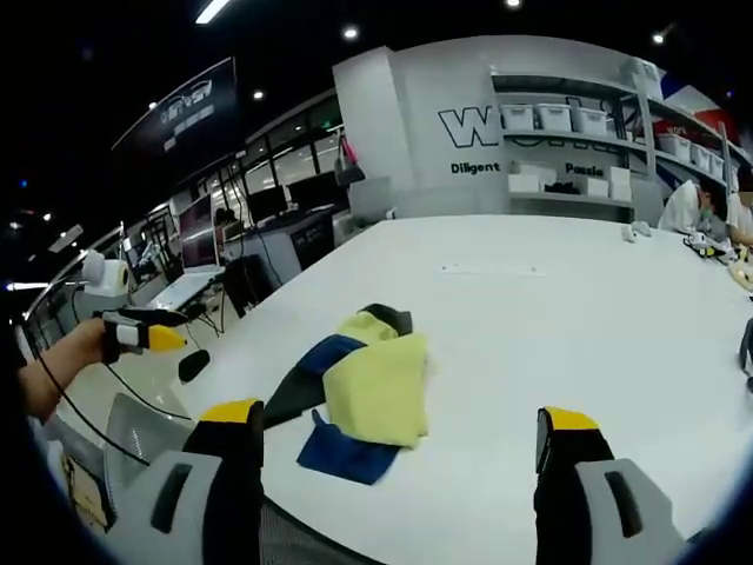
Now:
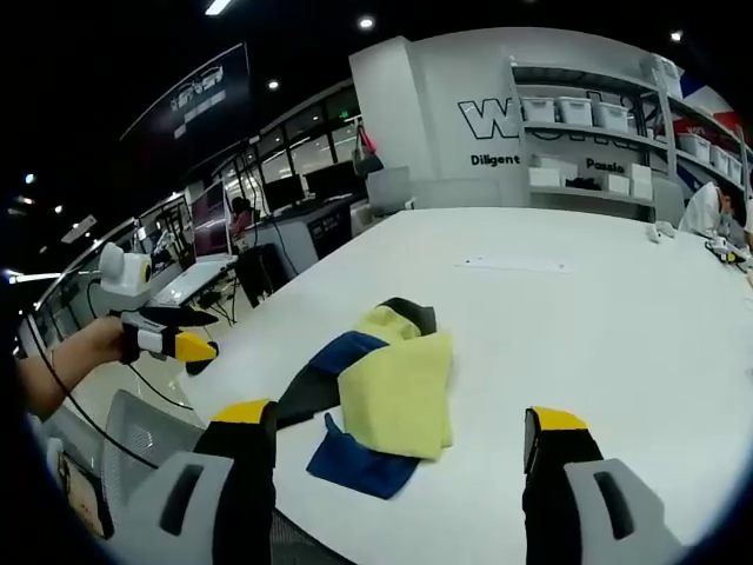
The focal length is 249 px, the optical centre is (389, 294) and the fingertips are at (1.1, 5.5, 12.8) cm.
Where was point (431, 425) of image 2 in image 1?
[408, 417]
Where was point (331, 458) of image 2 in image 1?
[318, 450]
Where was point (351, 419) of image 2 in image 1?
[335, 413]
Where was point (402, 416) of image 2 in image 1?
[382, 409]
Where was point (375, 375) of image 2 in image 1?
[356, 373]
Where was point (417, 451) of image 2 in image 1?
[396, 440]
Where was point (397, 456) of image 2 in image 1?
[378, 444]
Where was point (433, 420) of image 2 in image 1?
[410, 413]
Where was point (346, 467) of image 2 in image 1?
[333, 457]
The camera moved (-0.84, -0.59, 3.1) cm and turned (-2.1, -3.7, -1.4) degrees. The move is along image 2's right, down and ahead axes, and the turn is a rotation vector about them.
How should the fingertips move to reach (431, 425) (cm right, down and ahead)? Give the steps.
Match in image 1: (408, 417)
Lens distortion: too large to triangulate
Depth ~ 23.6 cm
Right of the camera ~ 4.4 cm
Down from the camera ~ 14.0 cm
From the fingertips = (right, down, depth) - fingertips = (4.4, 14.0, 23.6) - (1.1, 5.5, 12.8) = (3.3, 8.5, 10.8) cm
Would the fingertips close on that exact spot? no
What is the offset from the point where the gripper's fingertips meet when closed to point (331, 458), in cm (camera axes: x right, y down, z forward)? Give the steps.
Match in image 1: (318, 450)
Lens distortion: too large to triangulate
Depth ~ 22.2 cm
Right of the camera ~ -6.4 cm
Down from the camera ~ 17.9 cm
From the fingertips = (right, down, depth) - fingertips = (-6.4, 17.9, 22.2) - (1.1, 5.5, 12.8) = (-7.5, 12.4, 9.4) cm
Would the fingertips close on that exact spot? no
